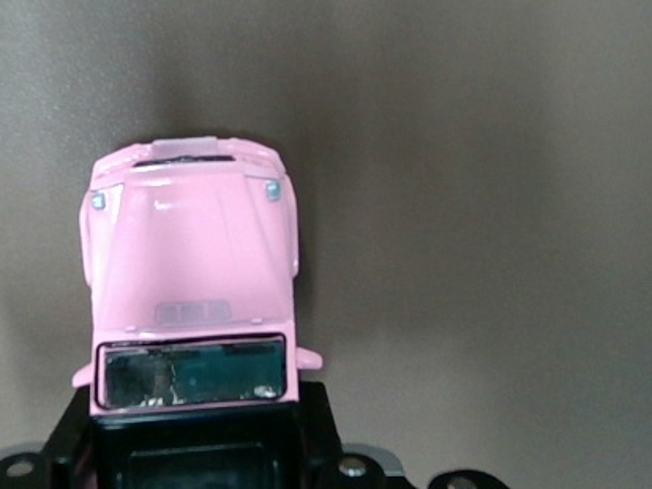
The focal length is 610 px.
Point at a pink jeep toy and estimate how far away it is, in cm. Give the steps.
Pixel: (188, 220)
Edge pixels: (181, 139), (199, 408)
Size in the image = √((199 − 181)² + (408 − 139)²) = 270 px
Physical size ≈ 6.2 cm
Distance = focal length × physical size / size in the image = 610 × 6.2 / 270 = 14.0 cm
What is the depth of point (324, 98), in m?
0.16
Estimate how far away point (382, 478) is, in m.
0.11
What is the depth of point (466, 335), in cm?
17.4
